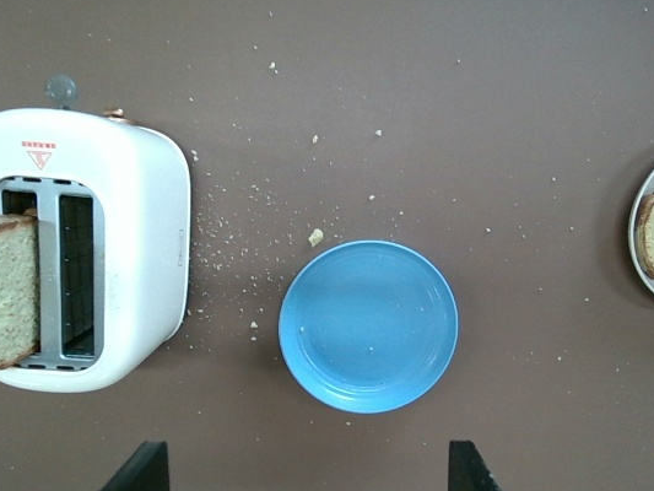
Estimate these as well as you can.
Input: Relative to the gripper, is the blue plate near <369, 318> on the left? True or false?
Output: false
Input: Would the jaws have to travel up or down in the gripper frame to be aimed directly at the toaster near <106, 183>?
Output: It's up in the gripper's frame.
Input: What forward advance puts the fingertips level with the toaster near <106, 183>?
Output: About 7.8 inches along the axis.
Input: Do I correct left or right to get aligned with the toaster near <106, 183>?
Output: The toaster near <106, 183>? left.
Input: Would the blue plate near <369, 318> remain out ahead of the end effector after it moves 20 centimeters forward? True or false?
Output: true
